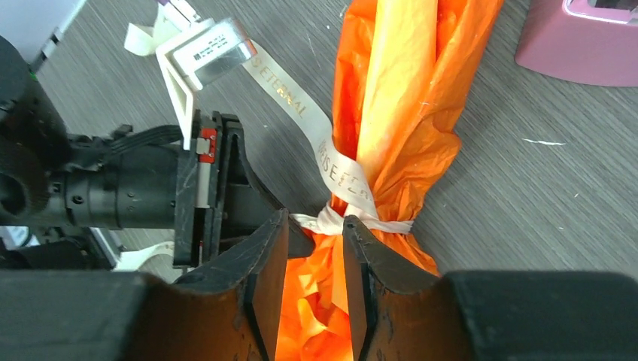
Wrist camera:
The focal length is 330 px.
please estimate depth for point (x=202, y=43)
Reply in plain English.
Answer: Point (x=202, y=43) appears at a camera distance of 168 millimetres.
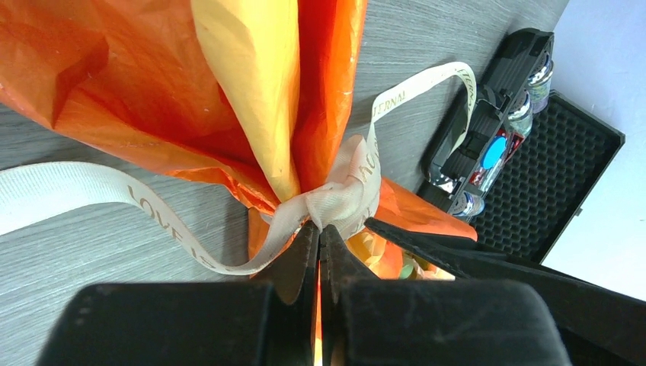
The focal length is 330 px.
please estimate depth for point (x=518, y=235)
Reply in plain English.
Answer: Point (x=518, y=235) appears at a camera distance of 666 millimetres.
